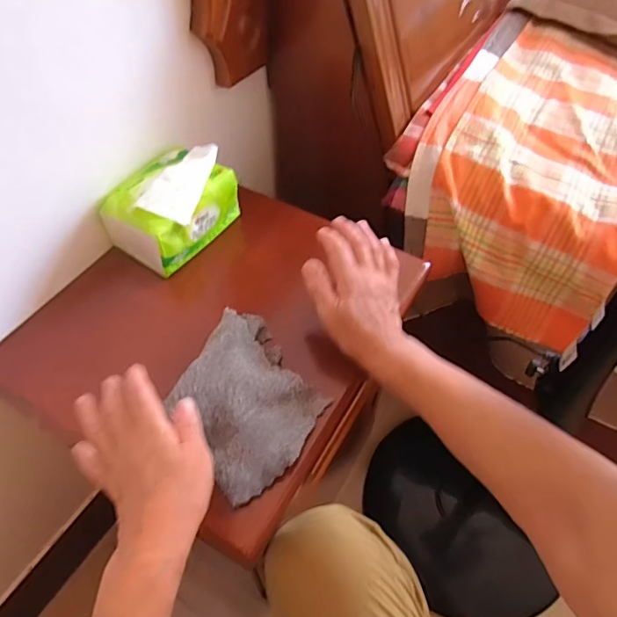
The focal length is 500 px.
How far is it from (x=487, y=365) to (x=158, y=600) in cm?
63.1

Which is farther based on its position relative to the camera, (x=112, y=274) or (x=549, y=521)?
(x=112, y=274)

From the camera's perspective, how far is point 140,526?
0.330 metres

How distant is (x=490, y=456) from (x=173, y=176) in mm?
421

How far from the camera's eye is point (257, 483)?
0.424 meters

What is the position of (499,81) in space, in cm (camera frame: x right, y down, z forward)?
(29.4, -34.9, 76.2)

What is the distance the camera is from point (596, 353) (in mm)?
475

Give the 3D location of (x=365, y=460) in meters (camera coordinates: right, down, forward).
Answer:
(0.107, 0.287, 0.938)

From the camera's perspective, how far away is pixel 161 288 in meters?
0.586

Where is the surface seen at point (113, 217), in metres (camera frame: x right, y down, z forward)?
(-0.214, -0.100, 0.546)

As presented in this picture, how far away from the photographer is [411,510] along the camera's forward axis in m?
1.021

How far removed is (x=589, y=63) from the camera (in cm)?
86.4

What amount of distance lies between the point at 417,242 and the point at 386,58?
24.4 cm

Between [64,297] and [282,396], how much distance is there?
0.278 metres

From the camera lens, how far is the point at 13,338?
51.0 cm

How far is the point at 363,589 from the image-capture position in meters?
0.445

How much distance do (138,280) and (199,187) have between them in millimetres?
133

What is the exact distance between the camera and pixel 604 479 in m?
0.325

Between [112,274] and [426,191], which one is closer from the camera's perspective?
[112,274]

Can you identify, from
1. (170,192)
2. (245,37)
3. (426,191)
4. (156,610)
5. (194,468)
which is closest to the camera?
(156,610)

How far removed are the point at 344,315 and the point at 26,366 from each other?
316 mm

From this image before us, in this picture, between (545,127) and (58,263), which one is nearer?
(58,263)

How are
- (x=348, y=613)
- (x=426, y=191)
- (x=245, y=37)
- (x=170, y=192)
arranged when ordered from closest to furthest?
(x=348, y=613) < (x=170, y=192) < (x=245, y=37) < (x=426, y=191)
